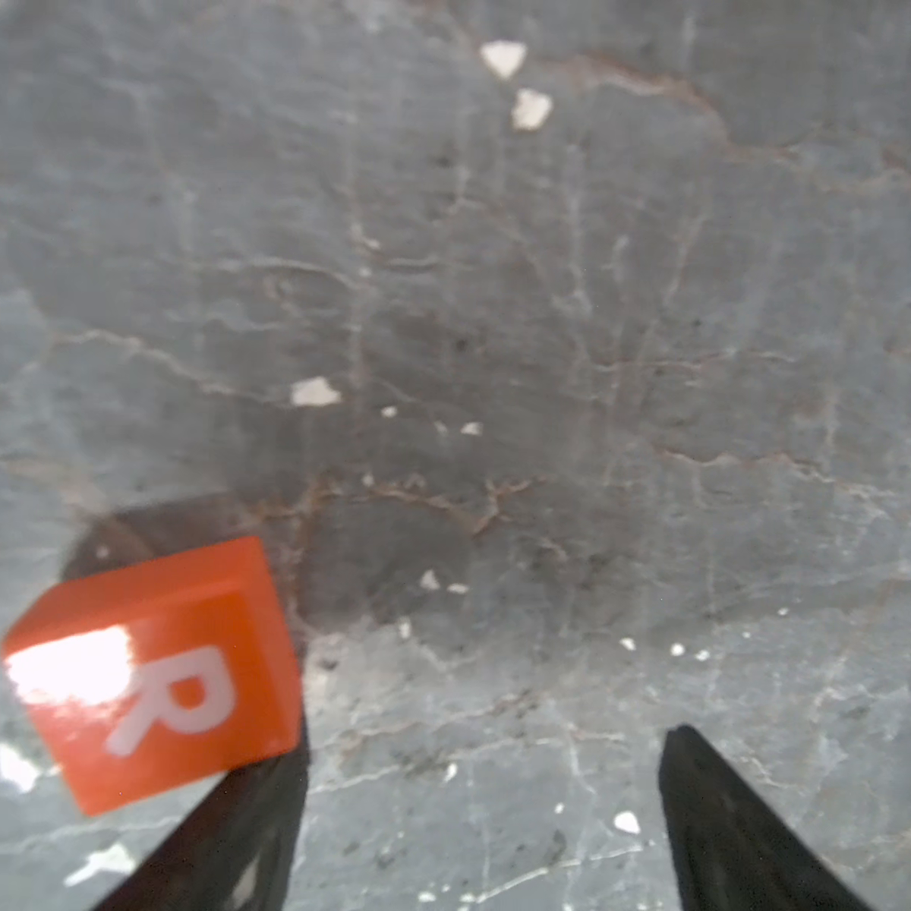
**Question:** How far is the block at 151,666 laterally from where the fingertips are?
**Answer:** Left: 4.7 centimetres.

